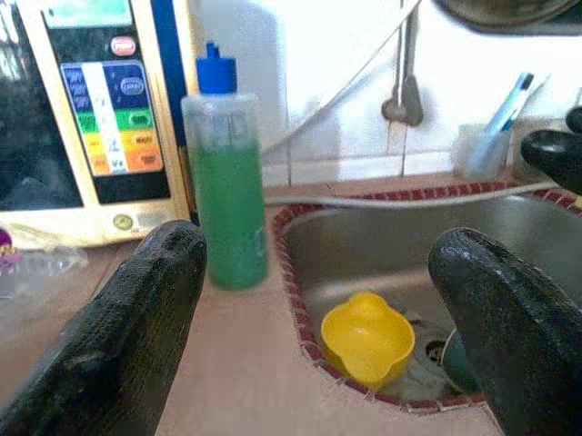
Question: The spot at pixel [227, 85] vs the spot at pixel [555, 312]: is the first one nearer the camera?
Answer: No

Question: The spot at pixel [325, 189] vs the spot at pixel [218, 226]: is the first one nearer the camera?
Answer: No

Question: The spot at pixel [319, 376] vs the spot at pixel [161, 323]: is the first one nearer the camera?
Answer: No

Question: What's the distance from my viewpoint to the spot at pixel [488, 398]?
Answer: About 0.079 m

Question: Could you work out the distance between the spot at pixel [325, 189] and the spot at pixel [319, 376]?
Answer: About 0.348 m

